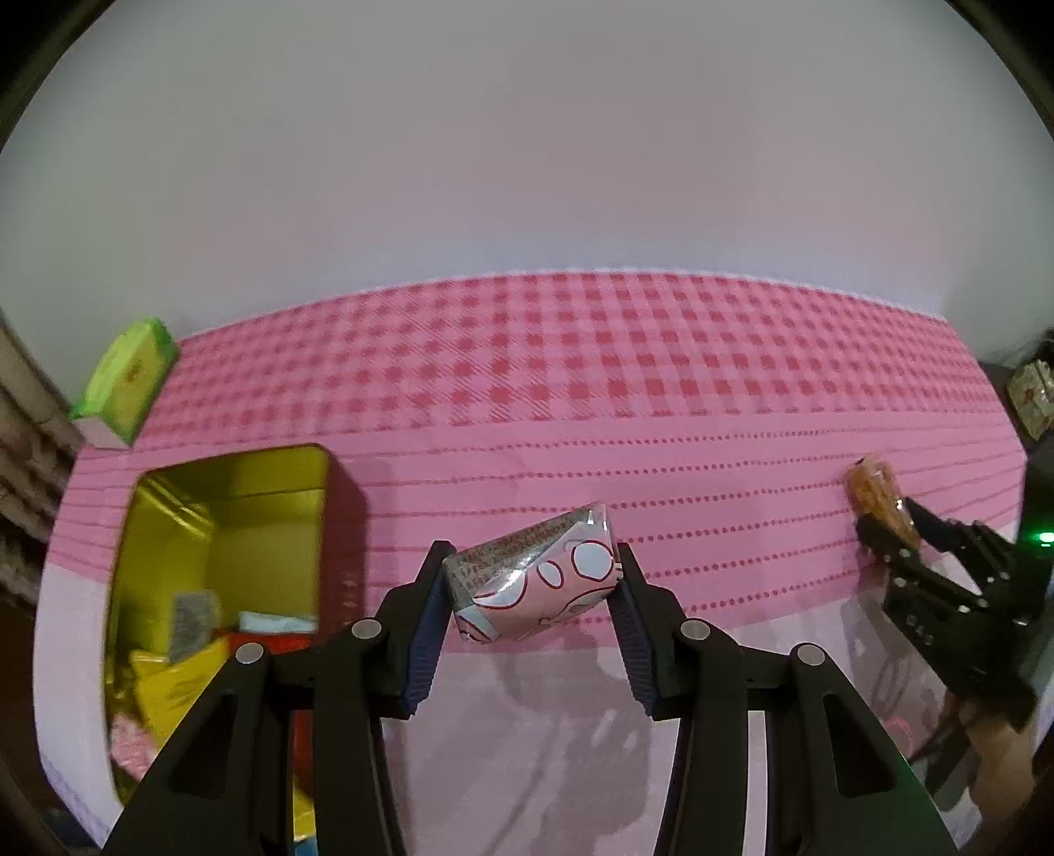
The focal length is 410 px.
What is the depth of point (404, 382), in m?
0.269
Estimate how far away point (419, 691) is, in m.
0.069
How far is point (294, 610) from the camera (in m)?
0.182
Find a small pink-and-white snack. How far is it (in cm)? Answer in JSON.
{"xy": [518, 583], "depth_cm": 8.7}
